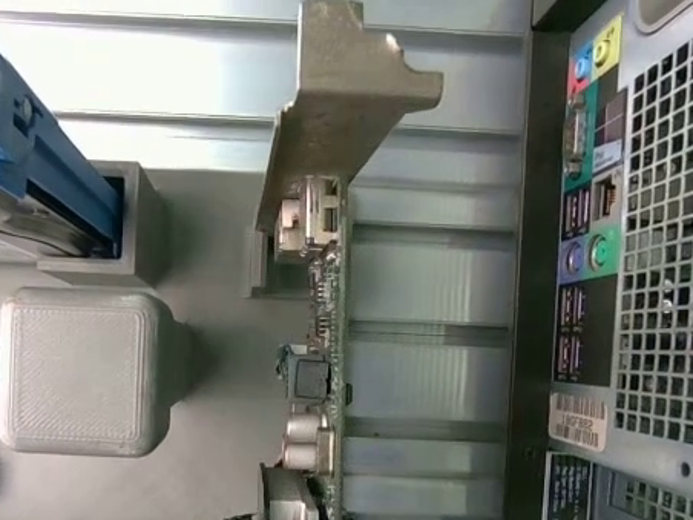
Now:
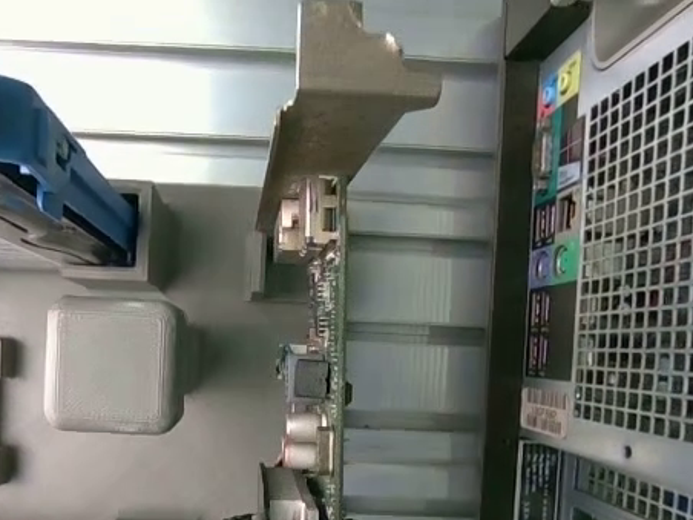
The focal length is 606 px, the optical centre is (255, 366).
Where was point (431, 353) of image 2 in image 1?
[448, 355]
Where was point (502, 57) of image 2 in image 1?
[528, 28]
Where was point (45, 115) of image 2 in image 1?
out of view
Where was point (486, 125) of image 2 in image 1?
[510, 104]
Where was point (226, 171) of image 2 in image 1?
[222, 154]
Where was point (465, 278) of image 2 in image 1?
[486, 272]
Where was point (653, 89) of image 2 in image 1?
out of view
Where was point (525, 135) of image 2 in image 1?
[554, 113]
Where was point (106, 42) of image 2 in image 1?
[91, 12]
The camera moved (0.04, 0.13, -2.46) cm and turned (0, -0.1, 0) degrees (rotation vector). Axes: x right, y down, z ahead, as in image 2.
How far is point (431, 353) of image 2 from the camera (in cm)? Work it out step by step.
Match in image 1: (448, 355)
Lens distortion: small
Without the rotation = (448, 355) rotated by (0, 0.1, 0) degrees = (449, 355)
Disparity in x = 449 - 431 = 18 px
Pixels from centre = 449 - 255 = 194 px
Depth = (focal length · move right - pixels from centre · move ahead) / disparity = (606 · 0.04 - 194 · (-2.46)) / 18 = (24.24 - (-477.24)) / 18 = 501.48 / 18 = 27.9 cm
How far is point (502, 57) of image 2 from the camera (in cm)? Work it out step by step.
Match in image 1: (528, 28)
Lens distortion: small
Without the rotation = (528, 28) rotated by (0, 0.1, 0) degrees = (529, 28)
Disparity in y = 28 - 57 = -29 px
Pixels from centre = 28 - 366 = -338 px
Depth = (focal length · move down - pixels from centre · move ahead) / disparity = (606 · 0.13 - (-338) · (-2.46)) / (-29) = (78.78 - 831.48) / (-29) = -752.7 / (-29) = 26.0 cm
